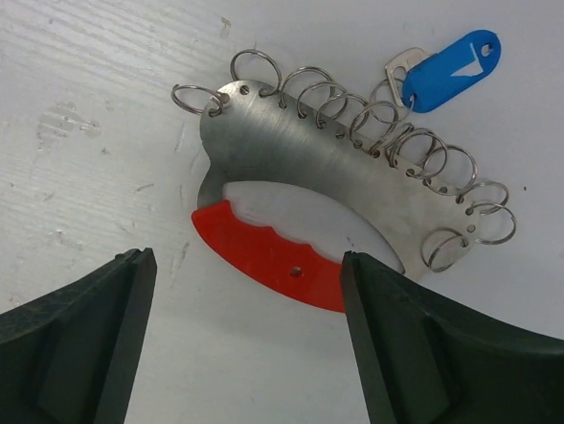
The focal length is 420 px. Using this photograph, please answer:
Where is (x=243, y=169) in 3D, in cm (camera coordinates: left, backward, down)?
(1.9, -19.9, -2.1)

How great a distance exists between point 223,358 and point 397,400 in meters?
0.152

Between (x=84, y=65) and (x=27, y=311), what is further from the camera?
(x=84, y=65)

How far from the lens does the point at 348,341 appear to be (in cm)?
23.7

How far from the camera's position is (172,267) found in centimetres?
21.1

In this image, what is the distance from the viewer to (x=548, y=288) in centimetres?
24.1

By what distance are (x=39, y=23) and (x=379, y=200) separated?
17.5cm

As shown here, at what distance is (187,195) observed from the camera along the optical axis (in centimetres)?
20.0

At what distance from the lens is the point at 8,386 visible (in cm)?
5.9

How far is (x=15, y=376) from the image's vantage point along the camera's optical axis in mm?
61

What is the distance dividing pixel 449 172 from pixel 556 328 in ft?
0.399

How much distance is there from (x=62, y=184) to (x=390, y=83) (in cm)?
16.1

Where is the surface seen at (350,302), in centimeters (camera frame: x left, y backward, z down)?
(-2.2, -13.8, 3.0)

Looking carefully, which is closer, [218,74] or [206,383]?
[218,74]

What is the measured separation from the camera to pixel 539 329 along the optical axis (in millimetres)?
249

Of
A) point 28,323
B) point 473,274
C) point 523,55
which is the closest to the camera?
point 28,323

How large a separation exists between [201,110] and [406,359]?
14.0 centimetres

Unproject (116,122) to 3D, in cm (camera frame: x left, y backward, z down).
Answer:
(7.6, -18.5, -4.1)

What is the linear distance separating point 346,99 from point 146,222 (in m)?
0.112

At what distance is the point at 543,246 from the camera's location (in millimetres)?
232

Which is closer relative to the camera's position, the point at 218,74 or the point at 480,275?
the point at 218,74

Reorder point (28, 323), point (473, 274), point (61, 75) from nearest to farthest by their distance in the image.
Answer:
point (28, 323) → point (61, 75) → point (473, 274)

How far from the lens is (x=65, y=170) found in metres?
0.189
